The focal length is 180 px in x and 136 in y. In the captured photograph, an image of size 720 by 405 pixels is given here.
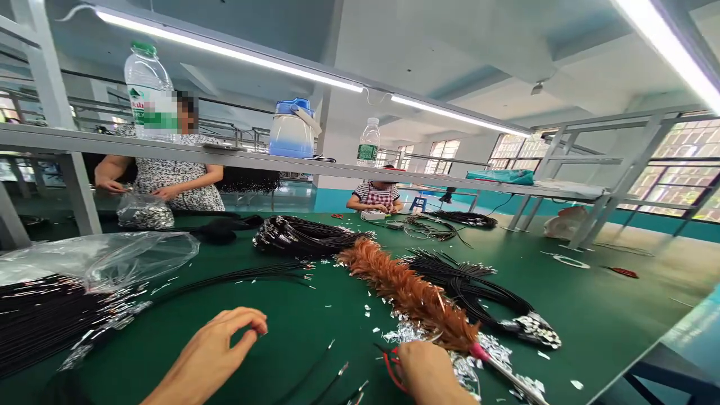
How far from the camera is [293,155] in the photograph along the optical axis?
0.479 meters

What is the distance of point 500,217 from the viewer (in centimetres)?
176.4

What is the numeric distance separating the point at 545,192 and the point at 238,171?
2139 millimetres

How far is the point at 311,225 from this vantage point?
0.862 meters

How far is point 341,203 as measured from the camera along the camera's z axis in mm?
2578

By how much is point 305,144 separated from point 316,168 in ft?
0.348

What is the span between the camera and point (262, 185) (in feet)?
6.099

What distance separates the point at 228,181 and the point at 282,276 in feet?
5.586

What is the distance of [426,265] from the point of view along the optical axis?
26.92 inches

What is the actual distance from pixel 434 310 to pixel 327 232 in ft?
1.897

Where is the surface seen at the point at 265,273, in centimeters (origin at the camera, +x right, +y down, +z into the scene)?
(-28.1, 29.5, 55.0)

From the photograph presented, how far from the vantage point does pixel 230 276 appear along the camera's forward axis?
52.2 cm

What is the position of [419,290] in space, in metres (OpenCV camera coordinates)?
(0.168, 0.308, 0.464)

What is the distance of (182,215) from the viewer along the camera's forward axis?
55.91 inches

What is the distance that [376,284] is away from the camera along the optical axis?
1.688 ft

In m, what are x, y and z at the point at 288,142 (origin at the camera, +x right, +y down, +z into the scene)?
(-0.178, -0.209, 0.465)
